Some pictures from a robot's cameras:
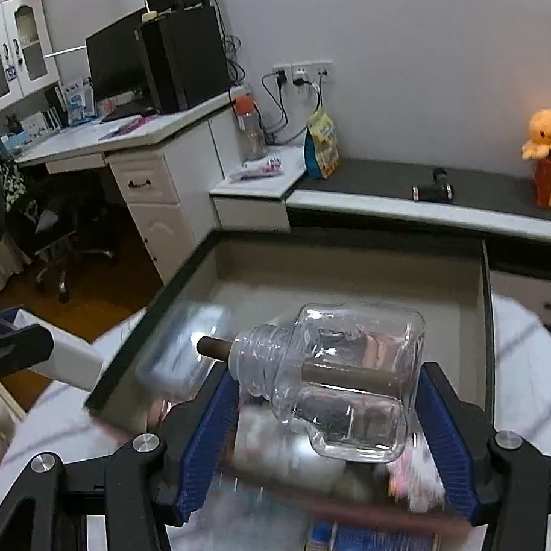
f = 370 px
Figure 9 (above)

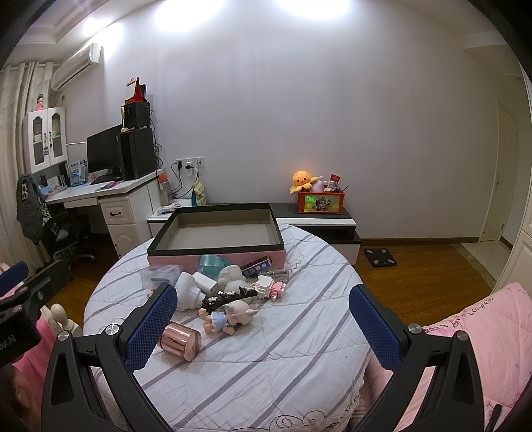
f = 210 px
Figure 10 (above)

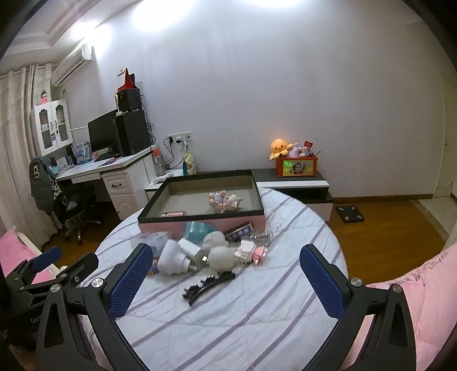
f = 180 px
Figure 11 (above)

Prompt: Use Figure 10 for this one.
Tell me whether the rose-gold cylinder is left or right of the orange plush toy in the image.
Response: left

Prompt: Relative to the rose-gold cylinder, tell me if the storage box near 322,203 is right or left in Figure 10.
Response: right

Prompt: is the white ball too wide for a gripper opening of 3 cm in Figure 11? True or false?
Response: true

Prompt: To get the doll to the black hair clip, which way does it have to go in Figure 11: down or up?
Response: down

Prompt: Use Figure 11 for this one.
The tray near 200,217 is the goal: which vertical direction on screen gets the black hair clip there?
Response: up

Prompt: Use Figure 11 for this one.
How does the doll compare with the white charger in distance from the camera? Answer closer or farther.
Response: farther

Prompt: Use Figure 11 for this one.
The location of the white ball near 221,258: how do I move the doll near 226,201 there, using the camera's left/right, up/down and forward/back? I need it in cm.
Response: left: 0.8 cm, down: 9.1 cm, back: 15.0 cm

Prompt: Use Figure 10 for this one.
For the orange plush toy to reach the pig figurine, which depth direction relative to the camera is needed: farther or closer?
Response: closer

